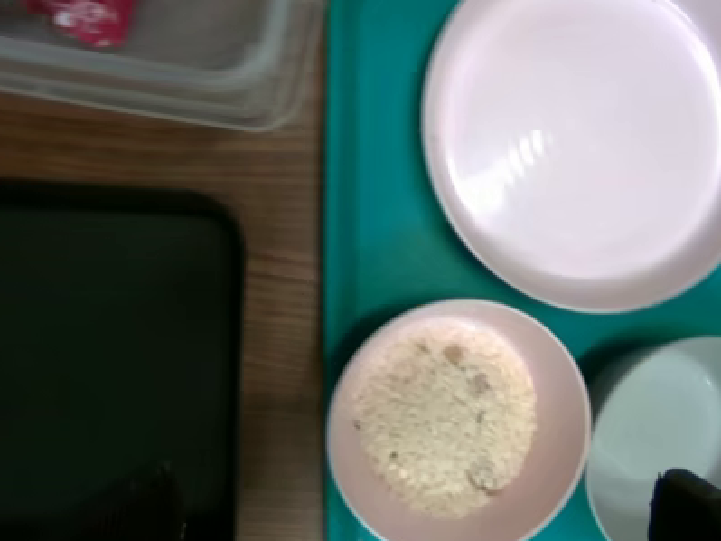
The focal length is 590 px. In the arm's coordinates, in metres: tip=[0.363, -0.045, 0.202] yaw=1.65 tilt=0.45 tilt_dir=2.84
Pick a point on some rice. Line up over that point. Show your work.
Rice: pixel (443, 391)
Where the gripper would land: (344, 334)
Offset right in the image ≈ 0.048 m
Offset up in the image ≈ -0.028 m
Image right, in the arm's axes = (cos(yaw), sin(yaw)) = (cos(1.65), sin(1.65)) = (-0.079, 0.997)
Image up, in the arm's axes = (-sin(yaw), cos(yaw)) = (-0.997, -0.079)
Move = offset right * image right + offset up * image up = 0.048 * (-0.079, 0.997) + (-0.028) * (-0.997, -0.079) = (0.024, 0.050) m
New position = tip + move = (0.363, -0.045) + (0.024, 0.050) = (0.387, 0.005) m
Distance to move = sqrt(0.024^2 + 0.050^2) = 0.055 m
Lined up to begin with (within 0.02 m)? 0.055 >= 0.02, so no
